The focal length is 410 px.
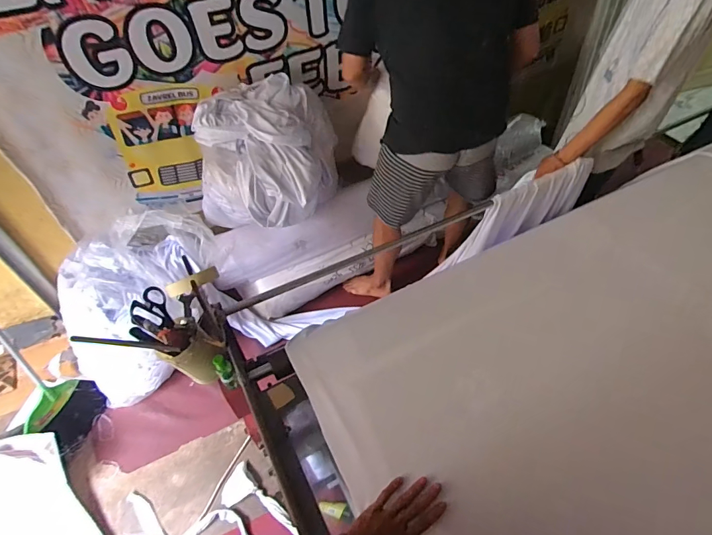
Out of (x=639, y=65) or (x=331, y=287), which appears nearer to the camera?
(x=639, y=65)

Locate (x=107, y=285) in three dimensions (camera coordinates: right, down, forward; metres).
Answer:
(-0.836, 0.061, 1.378)

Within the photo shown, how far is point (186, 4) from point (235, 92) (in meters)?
0.29

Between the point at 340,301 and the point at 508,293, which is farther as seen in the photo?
the point at 340,301

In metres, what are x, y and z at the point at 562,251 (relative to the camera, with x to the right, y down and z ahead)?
(0.564, -0.044, 1.119)

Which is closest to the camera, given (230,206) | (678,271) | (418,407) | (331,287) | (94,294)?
(418,407)

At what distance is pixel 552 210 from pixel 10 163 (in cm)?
182.9

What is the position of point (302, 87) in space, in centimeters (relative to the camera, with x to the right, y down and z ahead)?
(-19.8, -66.1, 150.7)

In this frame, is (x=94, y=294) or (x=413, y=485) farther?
(x=94, y=294)

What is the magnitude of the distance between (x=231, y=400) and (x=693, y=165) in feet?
4.99

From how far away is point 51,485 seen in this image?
4.527 ft

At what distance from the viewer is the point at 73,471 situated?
55.94 inches

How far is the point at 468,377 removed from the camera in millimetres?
814

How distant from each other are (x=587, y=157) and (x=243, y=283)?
4.417 ft

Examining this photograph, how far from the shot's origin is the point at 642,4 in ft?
3.59

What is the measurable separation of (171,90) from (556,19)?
200.4cm

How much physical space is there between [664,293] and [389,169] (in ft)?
2.87

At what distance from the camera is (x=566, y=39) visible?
2.32 m

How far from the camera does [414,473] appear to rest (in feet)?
2.29

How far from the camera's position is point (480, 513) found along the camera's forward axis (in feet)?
2.18

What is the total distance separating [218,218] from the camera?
1.70m

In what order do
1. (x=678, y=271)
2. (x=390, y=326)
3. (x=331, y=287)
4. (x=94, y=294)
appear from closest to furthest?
(x=390, y=326), (x=678, y=271), (x=94, y=294), (x=331, y=287)

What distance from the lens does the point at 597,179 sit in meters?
1.55
